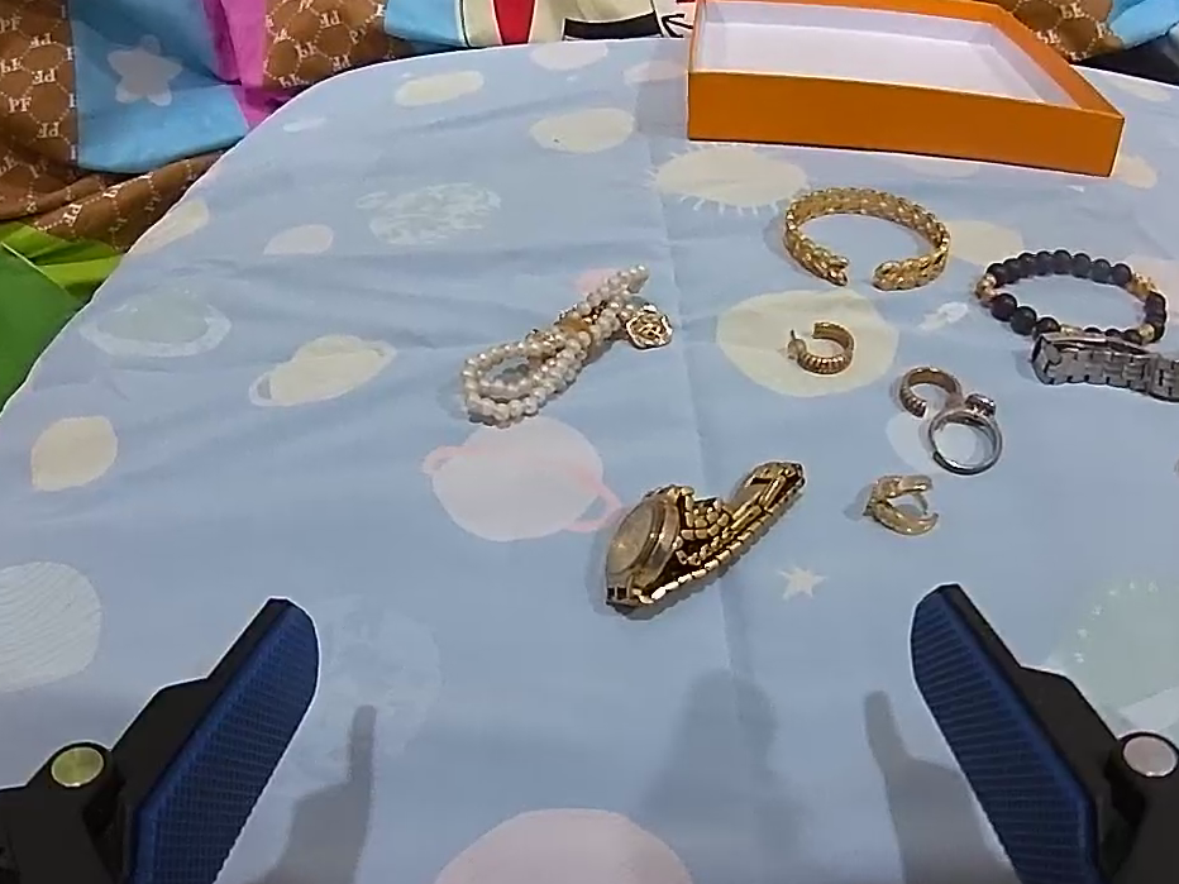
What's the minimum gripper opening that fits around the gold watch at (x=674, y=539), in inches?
0.8 inches
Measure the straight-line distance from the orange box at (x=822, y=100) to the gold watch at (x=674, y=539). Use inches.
9.1 inches
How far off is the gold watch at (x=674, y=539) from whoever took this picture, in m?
0.160 metres
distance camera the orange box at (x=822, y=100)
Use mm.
313 millimetres
